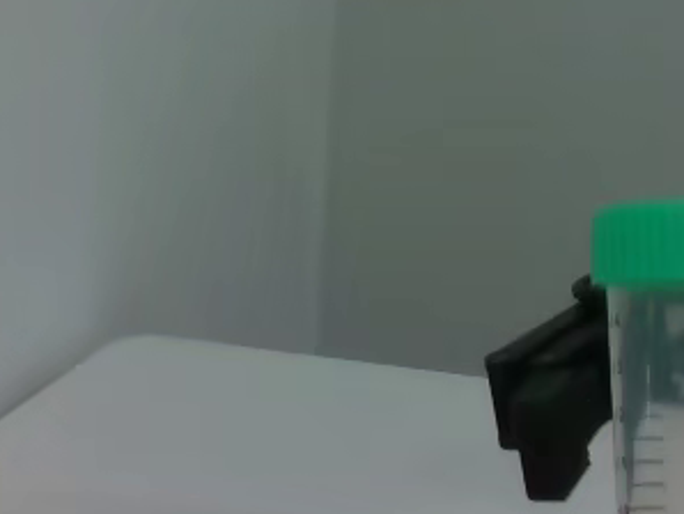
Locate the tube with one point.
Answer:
[678,489]

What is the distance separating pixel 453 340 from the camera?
3.879 feet

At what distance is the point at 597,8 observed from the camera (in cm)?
108.4

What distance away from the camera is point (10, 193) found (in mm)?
723

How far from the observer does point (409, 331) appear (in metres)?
1.191

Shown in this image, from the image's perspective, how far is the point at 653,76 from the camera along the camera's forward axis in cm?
108.5

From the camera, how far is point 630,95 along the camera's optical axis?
1.093 metres

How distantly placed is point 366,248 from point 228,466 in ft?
1.574

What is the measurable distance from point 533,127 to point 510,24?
0.281 feet

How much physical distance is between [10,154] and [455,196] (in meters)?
0.510

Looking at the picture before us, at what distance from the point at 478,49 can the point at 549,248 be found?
173 mm

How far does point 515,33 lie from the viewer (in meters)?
1.106

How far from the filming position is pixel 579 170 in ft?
3.672

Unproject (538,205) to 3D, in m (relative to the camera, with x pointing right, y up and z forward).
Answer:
(0.160, 0.042, 1.136)

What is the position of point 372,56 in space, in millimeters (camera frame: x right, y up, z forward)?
(25, 166, 1141)
